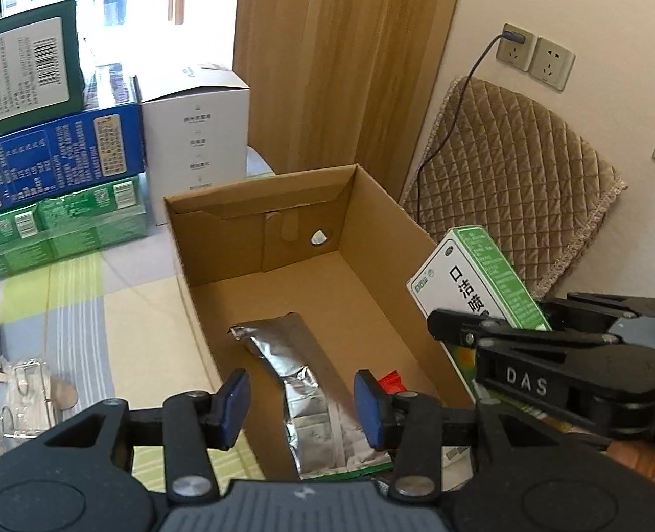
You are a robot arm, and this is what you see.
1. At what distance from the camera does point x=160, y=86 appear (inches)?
Roughly 15.3 inches
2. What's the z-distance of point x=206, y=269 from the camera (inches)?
Roughly 15.9 inches
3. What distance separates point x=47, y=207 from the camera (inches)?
Roughly 13.8 inches
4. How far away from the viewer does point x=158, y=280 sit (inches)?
Roughly 16.4 inches
